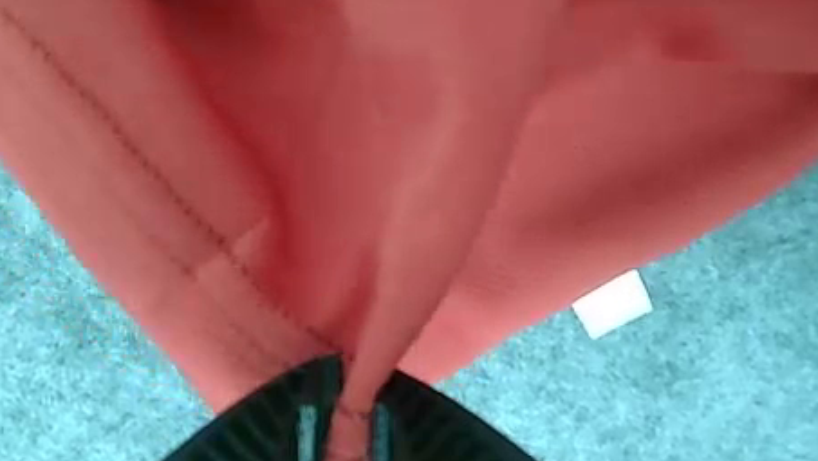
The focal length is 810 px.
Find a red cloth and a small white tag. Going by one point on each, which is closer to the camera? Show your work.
Red cloth: at (161, 26), depth ≈ 14.3 cm
Small white tag: at (620, 301), depth ≈ 17.1 cm
Compare the depths: 14.3 < 17.1
Closer: red cloth
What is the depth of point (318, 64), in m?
0.15
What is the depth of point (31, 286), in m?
0.17
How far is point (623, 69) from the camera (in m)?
0.14
